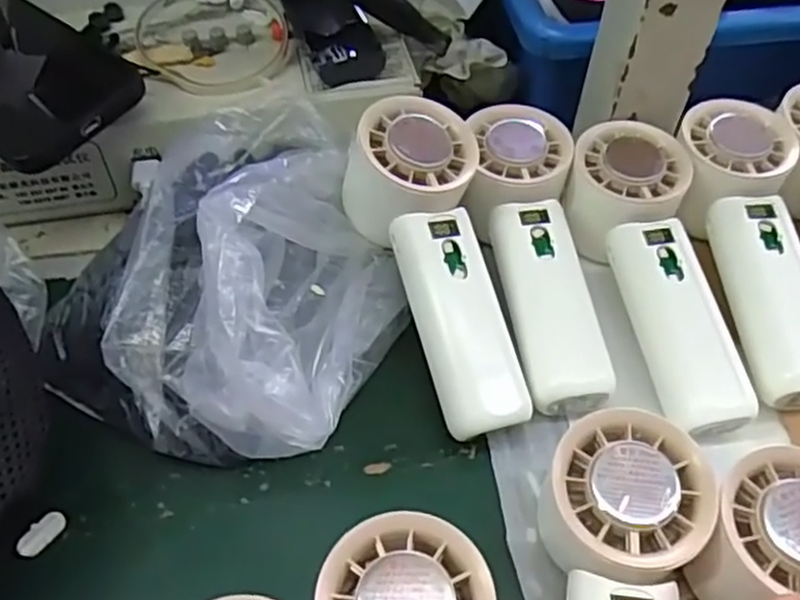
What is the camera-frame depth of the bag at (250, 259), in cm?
32.5
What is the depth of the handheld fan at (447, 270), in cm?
33.4
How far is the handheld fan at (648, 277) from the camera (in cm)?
34.8
